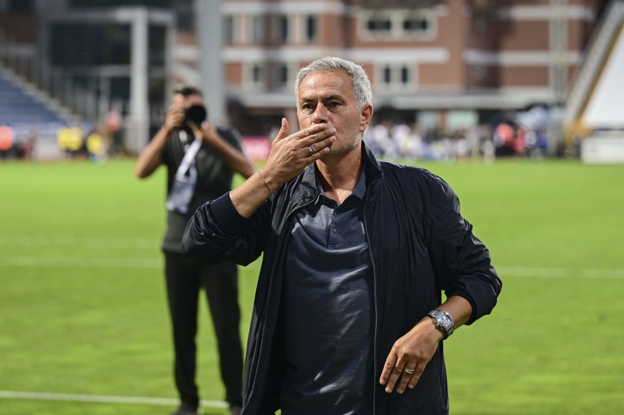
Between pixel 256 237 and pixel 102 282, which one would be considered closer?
pixel 256 237

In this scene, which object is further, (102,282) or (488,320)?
(102,282)

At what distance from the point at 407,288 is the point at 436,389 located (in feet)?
1.38

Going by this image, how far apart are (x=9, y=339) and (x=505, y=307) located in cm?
618

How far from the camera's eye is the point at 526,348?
22.4 metres

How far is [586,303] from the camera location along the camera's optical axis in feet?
91.3

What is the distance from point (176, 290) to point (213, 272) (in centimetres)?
35

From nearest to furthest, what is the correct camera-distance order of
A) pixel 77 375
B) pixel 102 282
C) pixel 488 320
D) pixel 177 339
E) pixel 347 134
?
pixel 347 134, pixel 177 339, pixel 77 375, pixel 488 320, pixel 102 282

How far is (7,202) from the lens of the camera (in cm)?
6159

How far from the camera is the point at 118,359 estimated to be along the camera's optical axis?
2145cm

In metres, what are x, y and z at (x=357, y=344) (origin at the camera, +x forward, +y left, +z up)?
(8.62, -0.15, -0.47)

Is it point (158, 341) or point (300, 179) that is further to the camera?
point (158, 341)

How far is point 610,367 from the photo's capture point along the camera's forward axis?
67.2 feet

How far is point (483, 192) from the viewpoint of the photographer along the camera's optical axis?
6957 centimetres

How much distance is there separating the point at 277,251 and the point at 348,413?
0.62 metres

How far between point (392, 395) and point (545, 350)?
13552 millimetres

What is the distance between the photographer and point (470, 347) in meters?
22.4

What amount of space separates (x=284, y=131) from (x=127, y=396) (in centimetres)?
1008

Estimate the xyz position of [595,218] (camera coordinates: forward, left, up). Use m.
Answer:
(51.69, -5.80, -0.22)

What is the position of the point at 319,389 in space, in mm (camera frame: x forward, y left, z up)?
(8695, -25, -627)

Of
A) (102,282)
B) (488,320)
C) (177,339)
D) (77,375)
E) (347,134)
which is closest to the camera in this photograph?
(347,134)

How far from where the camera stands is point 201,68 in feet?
206

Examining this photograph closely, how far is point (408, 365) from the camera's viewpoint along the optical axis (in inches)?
336
